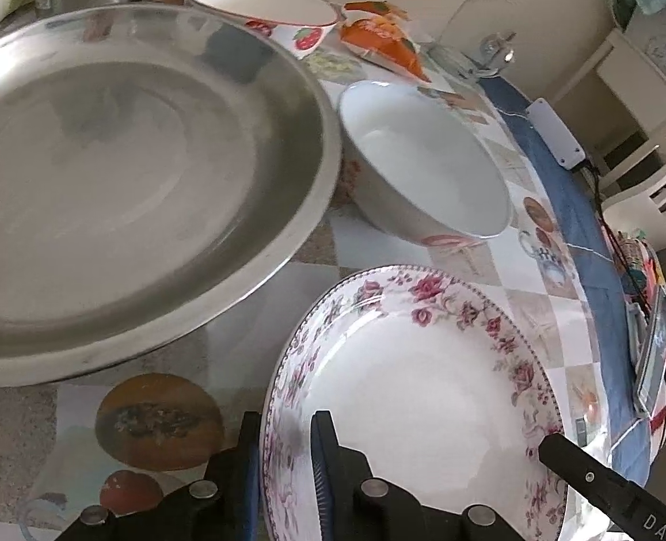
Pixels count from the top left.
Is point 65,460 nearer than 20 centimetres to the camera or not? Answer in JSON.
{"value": true}
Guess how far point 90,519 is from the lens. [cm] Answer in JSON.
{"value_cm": 4.8}
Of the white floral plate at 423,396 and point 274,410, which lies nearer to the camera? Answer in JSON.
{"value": "point 274,410"}
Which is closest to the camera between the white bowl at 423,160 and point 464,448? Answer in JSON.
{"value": "point 464,448"}
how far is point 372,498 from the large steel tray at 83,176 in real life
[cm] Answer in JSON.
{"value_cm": 16.3}
